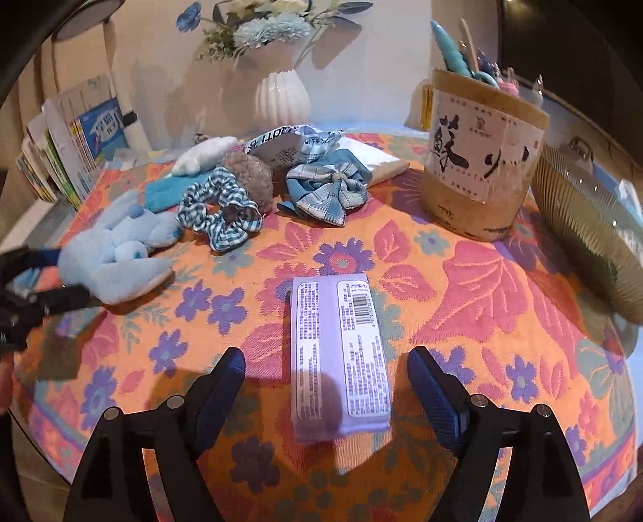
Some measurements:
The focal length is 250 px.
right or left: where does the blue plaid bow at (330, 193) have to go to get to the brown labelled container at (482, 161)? right
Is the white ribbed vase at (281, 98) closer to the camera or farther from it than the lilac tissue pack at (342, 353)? farther
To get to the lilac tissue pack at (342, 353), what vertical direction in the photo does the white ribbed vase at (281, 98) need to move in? down
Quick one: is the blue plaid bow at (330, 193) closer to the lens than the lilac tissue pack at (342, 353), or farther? farther
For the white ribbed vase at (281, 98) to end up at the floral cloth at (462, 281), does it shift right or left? right
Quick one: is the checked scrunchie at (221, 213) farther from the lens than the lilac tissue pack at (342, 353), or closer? farther
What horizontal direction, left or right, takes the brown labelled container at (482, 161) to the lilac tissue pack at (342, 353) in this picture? left
